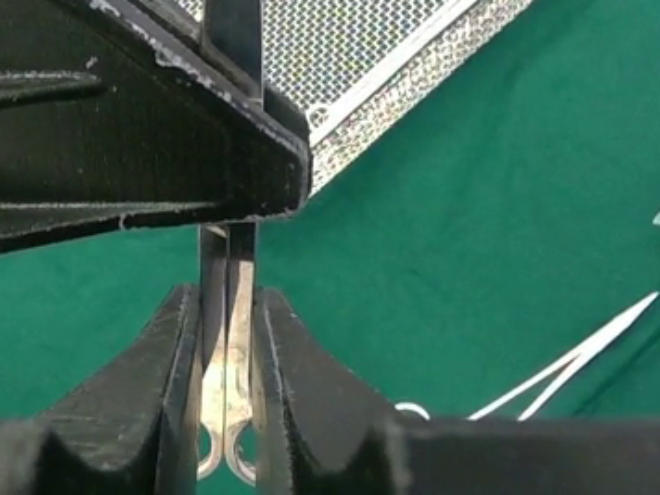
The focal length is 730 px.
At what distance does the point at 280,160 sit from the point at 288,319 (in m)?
0.027

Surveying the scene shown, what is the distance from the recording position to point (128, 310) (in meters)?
0.458

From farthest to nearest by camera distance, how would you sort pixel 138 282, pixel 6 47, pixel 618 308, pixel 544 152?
pixel 138 282 → pixel 544 152 → pixel 618 308 → pixel 6 47

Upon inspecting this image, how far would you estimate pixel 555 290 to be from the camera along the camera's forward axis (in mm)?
407

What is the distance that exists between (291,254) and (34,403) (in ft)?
0.626

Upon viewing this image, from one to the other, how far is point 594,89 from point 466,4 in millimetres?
97

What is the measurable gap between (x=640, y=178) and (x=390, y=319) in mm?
154

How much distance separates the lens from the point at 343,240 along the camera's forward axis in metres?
0.442

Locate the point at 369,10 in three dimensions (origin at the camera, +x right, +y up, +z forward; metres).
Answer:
(0.026, 0.158, 0.484)

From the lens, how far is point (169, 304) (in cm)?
12.8

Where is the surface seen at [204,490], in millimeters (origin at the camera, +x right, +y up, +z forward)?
(-71, -136, 412)

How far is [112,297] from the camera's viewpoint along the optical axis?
1.520 feet

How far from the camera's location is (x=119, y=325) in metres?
0.456

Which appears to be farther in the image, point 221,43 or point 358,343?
point 358,343

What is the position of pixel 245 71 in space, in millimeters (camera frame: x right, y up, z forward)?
(-13, 27, 110)

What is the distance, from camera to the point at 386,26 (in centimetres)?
47.8

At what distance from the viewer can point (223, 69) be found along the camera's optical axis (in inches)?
4.20

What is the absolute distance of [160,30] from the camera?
0.098m

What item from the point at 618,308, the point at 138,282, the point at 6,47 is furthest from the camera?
the point at 138,282

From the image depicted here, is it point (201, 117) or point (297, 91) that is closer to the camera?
point (201, 117)

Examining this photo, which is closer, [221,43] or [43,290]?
[221,43]

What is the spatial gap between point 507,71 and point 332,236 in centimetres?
14.5

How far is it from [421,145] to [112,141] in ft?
1.182
